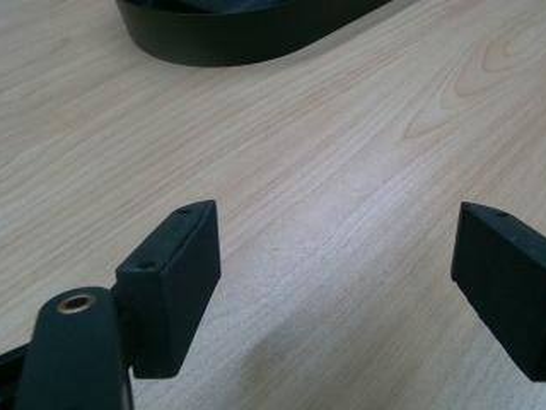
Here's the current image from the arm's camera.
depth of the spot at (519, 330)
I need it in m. The camera is 0.071 m from the spot at (519, 330).
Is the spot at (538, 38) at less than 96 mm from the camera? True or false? false
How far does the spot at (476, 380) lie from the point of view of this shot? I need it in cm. Around 10.6 cm.
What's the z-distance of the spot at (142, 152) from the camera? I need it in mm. About 183 mm from the camera.
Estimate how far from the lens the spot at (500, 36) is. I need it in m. Depth: 0.217 m.
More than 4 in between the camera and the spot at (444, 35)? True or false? true
